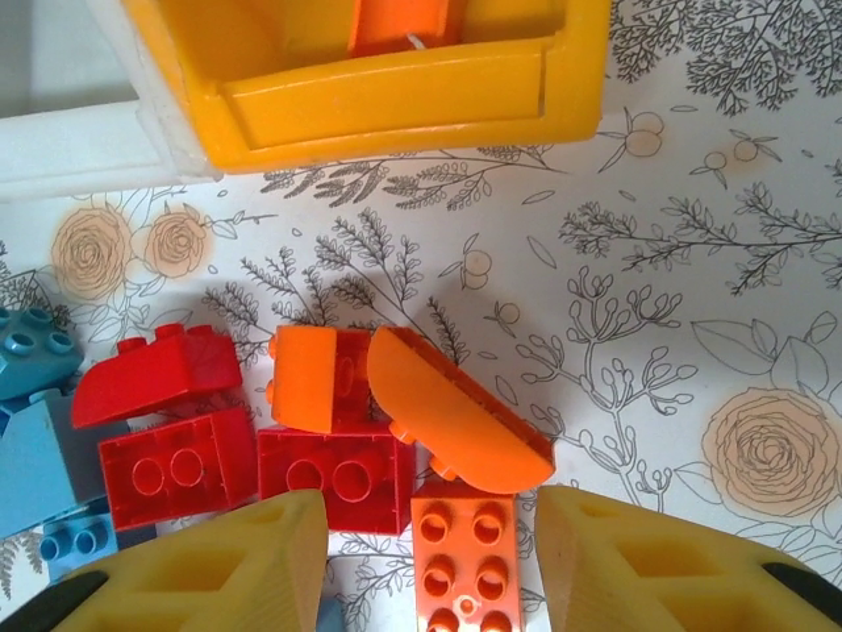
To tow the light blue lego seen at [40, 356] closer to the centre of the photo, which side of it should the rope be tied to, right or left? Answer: right
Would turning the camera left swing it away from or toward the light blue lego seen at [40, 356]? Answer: toward
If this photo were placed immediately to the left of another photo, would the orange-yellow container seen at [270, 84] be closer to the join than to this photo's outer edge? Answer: no
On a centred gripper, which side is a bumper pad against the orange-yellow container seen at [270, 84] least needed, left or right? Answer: right
